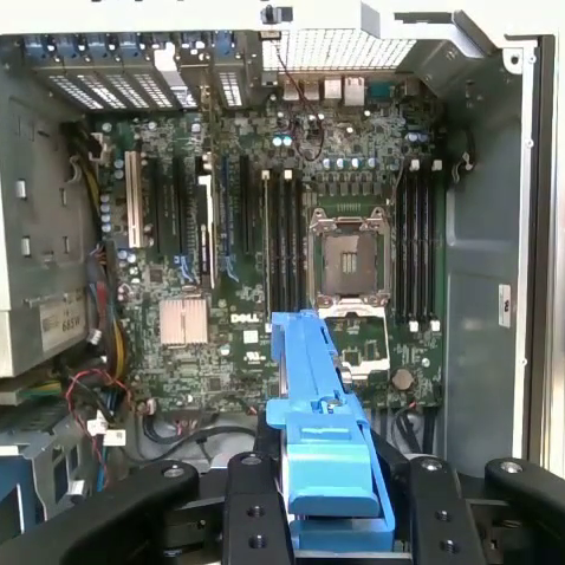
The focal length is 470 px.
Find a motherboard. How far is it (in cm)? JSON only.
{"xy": [285, 206], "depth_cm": 43.6}
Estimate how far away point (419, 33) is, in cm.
29.6
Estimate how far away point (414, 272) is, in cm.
44.9
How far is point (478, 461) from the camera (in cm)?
39.2
